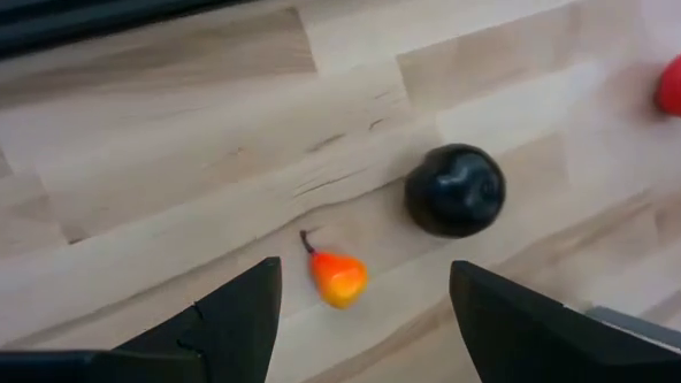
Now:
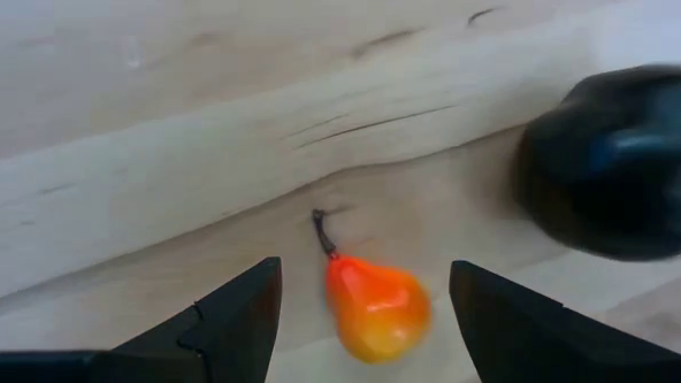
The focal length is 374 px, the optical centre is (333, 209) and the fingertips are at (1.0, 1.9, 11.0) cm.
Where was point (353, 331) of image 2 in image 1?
[327, 292]
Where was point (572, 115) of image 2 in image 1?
[422, 170]
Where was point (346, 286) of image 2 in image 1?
[321, 268]
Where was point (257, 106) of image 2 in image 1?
[265, 180]
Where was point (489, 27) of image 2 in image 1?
[381, 128]
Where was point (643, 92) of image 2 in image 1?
[450, 157]
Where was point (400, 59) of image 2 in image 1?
[336, 150]
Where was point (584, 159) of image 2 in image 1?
[428, 190]
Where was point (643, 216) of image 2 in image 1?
[461, 214]
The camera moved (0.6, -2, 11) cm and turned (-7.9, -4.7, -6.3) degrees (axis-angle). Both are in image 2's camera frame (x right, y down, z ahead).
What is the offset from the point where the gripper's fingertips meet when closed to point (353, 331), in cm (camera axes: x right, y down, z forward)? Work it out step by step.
Same point in image 1: (327, 292)
Lens distortion: small
Corrected for the turn = (327, 292) rotated by (7.9, 4.7, 6.3) degrees = (351, 240)
Parallax in y = 240 − 331 = -91 px
Pixels from centre = 240 − 209 = 31 px
Depth = (focal length × move down − pixels from centre × move ahead) / parallax = (374 × (-2) − 31 × 11) / (-91) = (-748 − 341) / (-91) = -1089 / (-91) = 12.0 cm
Right of the camera = (x − centre x) × depth / focal length = (353 − 333) × 12.0 / 374 = 0.6 cm
Down from the camera = (y − centre y) × depth / focal length = (331 − 209) × 12.0 / 374 = 3.9 cm
Offset = (right, down, depth) − fingertips = (0.6, 3.9, 12.0) − (1.0, 1.9, 11.0) = (-0.4, 2.0, 1.0) cm
Between the fingers? no
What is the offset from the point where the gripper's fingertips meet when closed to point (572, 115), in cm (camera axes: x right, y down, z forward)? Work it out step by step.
Same point in image 1: (422, 170)
Lens distortion: small
Corrected for the turn = (422, 170) rotated by (7.9, 4.7, 6.3) degrees = (464, 128)
Parallax in x = 464 − 572 = -108 px
Pixels from centre = 464 − 333 = 131 px
Depth = (focal length × move right − pixels from centre × move ahead) / parallax = (374 × 0.6 − 131 × 11) / (-108) = (224.4 − 1441) / (-108) = -1216.6 / (-108) = 11.3 cm
Right of the camera = (x − centre x) × depth / focal length = (572 − 333) × 11.3 / 374 = 7.2 cm
Down from the camera = (y − centre y) × depth / focal length = (115 − 209) × 11.3 / 374 = -2.8 cm
Offset = (right, down, depth) − fingertips = (7.2, -2.8, 11.3) − (1.0, 1.9, 11.0) = (6.2, -4.7, 0.3) cm
Between the fingers? no
